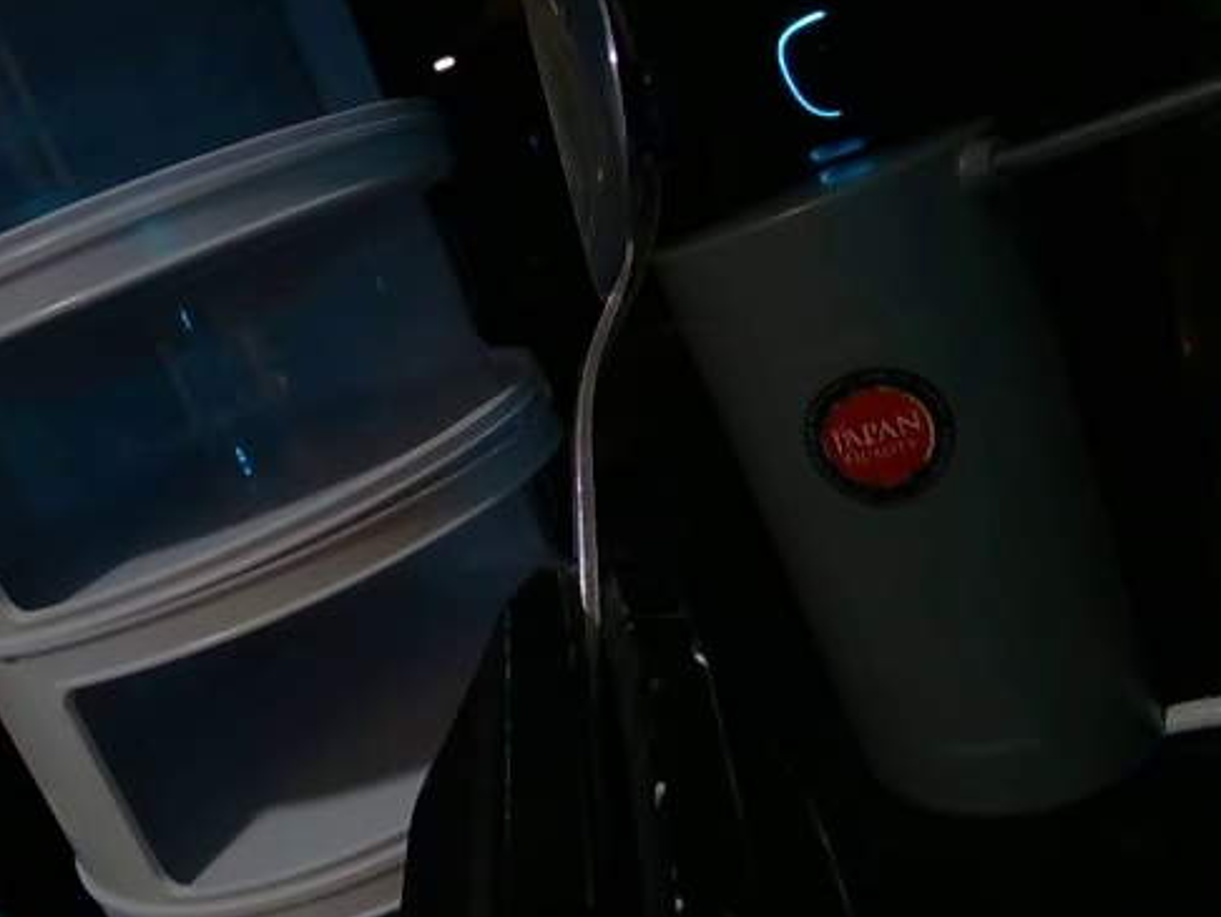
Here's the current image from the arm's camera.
A gripper closing on the white cup at (903, 508) needs an opening of about eleven centimetres.
Along the camera's viewing axis, the white cup at (903, 508) is thirty-four centimetres out.
